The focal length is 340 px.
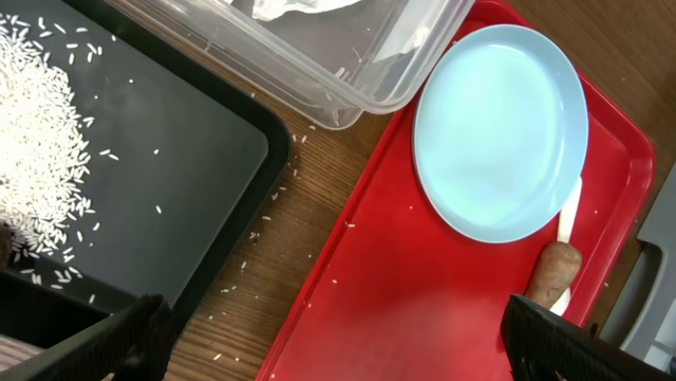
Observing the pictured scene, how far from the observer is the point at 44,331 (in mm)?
223

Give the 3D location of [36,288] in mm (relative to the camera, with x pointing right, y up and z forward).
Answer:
(-196, -62, 219)

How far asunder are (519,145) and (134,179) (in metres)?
0.320

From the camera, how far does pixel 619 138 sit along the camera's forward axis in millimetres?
358

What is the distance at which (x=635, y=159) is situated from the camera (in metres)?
0.366

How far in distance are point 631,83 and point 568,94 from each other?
111 millimetres

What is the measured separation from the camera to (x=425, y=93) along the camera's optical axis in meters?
0.277

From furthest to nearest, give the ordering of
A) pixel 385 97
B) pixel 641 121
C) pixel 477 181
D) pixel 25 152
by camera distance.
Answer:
pixel 641 121 → pixel 477 181 → pixel 25 152 → pixel 385 97

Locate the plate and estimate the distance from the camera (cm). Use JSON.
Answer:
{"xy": [498, 133], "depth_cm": 30.9}

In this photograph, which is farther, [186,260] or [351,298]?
[351,298]

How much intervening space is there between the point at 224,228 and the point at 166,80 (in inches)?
4.25

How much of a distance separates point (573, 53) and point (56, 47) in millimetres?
423

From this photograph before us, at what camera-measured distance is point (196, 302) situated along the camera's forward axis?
0.246 meters

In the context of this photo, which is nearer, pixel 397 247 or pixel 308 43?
pixel 308 43

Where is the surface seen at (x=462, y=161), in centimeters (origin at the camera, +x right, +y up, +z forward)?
(10.8, 2.7, 30.1)

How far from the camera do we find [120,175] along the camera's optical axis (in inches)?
8.92

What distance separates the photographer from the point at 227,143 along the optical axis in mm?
245

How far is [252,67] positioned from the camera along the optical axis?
0.242m
